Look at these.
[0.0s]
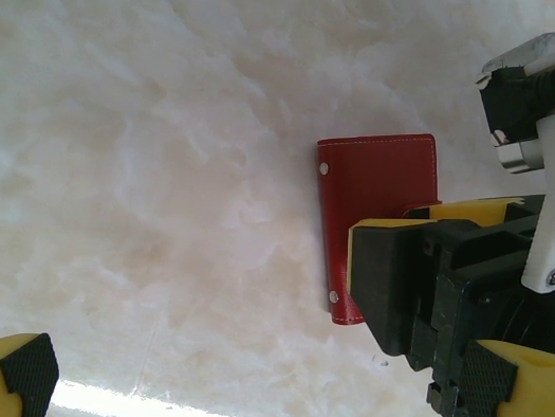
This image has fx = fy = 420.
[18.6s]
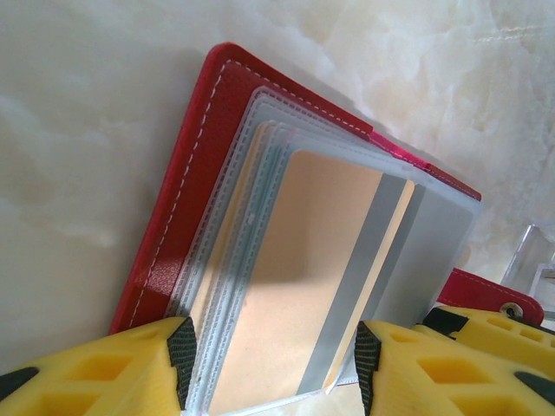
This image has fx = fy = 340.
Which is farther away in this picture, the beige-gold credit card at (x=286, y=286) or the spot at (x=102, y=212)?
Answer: beige-gold credit card at (x=286, y=286)
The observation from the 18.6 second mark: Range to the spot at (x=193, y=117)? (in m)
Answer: 0.075
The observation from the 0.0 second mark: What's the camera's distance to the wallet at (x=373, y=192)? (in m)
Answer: 0.237
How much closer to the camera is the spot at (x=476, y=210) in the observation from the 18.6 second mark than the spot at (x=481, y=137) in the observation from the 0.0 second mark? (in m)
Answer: 0.138
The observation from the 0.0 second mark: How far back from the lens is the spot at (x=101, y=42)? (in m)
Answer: 0.196
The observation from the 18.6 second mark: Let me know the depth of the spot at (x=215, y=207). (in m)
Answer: 0.083
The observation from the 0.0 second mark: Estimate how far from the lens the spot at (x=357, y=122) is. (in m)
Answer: 0.254
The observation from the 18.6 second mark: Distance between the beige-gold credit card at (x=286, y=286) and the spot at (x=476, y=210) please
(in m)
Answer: 0.108
